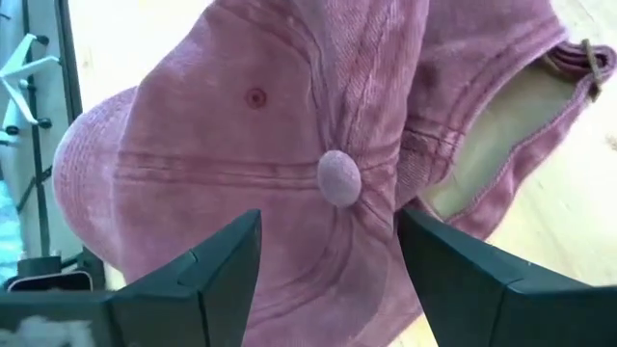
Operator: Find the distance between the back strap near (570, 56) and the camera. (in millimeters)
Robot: Seen from the camera, the back strap near (570, 56) lies at a depth of 118 mm.
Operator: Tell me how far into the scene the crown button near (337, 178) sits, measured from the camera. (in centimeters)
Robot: Looking through the camera, the crown button near (337, 178) is about 9.4 cm away.
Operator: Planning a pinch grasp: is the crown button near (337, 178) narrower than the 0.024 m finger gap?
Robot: Yes.
